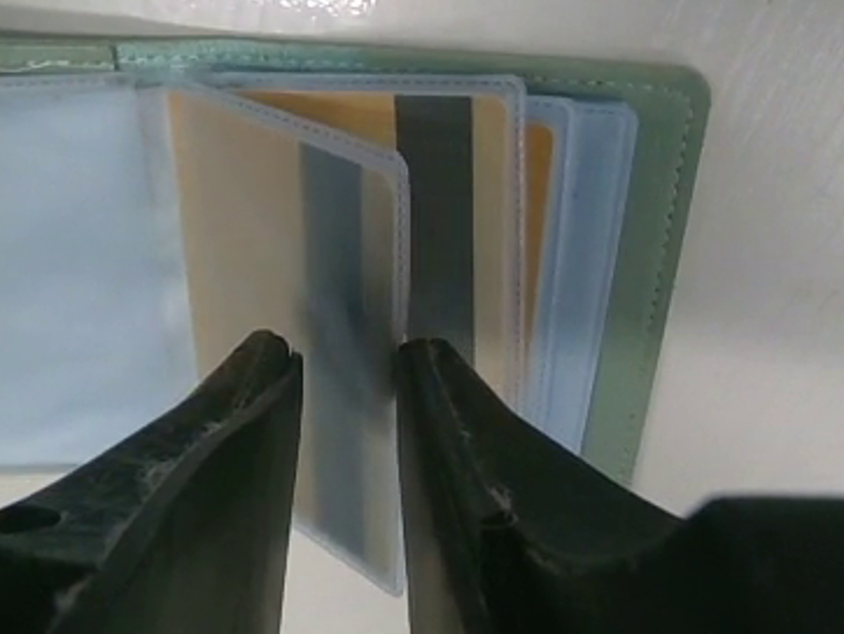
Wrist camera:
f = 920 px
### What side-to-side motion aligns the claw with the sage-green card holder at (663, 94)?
Estimate: 2.1 in to the right.

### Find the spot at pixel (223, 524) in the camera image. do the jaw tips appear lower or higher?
The jaw tips are higher in the camera image.

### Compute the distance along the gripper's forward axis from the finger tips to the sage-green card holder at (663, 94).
It's 1.4 in.

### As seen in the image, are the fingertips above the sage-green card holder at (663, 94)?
No.

